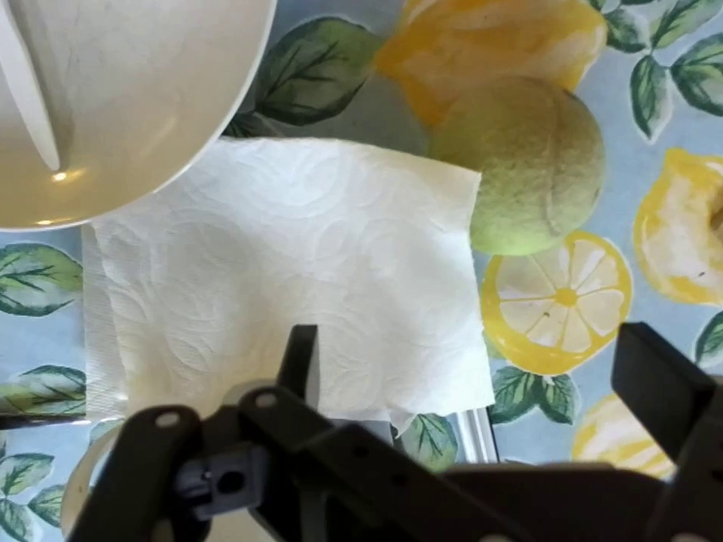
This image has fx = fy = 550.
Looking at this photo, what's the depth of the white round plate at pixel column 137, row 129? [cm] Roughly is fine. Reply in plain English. The image puts the white round plate at pixel column 137, row 129 at a depth of 23cm.
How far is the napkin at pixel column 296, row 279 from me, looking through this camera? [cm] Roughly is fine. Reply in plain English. The napkin at pixel column 296, row 279 appears at a camera distance of 26cm.
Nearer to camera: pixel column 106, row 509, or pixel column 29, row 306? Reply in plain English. In the comparison between pixel column 106, row 509 and pixel column 29, row 306, the closer to the camera is pixel column 106, row 509.
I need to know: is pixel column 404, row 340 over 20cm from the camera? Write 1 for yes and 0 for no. 1
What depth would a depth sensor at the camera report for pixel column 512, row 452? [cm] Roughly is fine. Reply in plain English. Looking through the camera, pixel column 512, row 452 is about 30cm away.
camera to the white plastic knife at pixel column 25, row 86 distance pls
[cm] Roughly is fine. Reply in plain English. The white plastic knife at pixel column 25, row 86 lies at roughly 22cm from the camera.
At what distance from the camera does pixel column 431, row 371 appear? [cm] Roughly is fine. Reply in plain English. The z-distance from the camera to pixel column 431, row 371 is 26cm.
